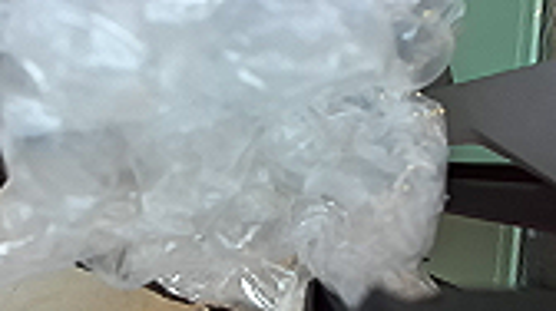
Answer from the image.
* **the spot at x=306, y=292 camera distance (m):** 0.111
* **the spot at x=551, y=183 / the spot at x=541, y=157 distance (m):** 0.016
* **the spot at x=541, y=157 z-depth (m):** 0.172
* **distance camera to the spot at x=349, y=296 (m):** 0.102
